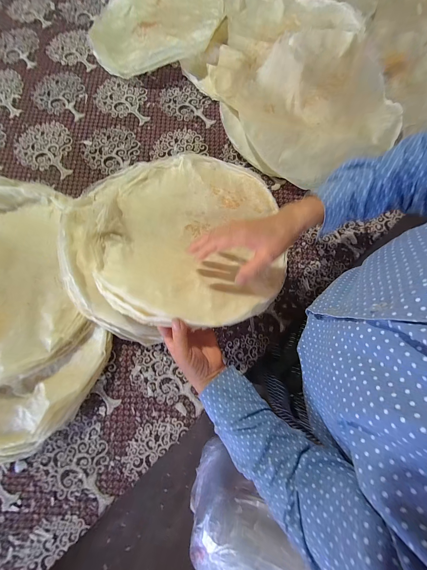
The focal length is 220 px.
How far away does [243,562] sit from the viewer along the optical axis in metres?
0.631

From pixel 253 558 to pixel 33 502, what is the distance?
2.185 feet

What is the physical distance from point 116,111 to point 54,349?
0.519m

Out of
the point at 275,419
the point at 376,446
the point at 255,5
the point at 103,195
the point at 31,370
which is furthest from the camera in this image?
the point at 255,5

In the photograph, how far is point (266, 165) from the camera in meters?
0.453

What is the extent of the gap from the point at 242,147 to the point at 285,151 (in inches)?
3.54

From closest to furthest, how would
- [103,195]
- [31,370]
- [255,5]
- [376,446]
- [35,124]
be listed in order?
[376,446] → [31,370] → [103,195] → [35,124] → [255,5]

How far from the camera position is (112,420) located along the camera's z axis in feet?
1.234

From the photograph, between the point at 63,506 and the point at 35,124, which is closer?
the point at 63,506

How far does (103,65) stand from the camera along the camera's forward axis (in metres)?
0.511

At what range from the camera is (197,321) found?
0.311 metres

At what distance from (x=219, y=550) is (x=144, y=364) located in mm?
682

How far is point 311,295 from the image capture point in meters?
0.420

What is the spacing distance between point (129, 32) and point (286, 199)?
0.559 metres

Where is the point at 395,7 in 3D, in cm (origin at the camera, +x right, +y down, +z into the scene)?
(45.6, -69.6, 54.4)

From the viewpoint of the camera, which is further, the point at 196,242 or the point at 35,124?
the point at 35,124

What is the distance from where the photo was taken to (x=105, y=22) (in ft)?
1.744

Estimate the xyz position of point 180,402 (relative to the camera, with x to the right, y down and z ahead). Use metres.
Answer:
(-0.058, 0.208, 0.386)

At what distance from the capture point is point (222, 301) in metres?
0.344

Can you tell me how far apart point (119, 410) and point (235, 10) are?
0.900 metres

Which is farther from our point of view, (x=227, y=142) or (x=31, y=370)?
(x=227, y=142)

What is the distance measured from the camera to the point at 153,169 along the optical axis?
1.455ft

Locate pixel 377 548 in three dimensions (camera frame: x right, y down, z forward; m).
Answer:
(0.105, 0.168, 0.139)
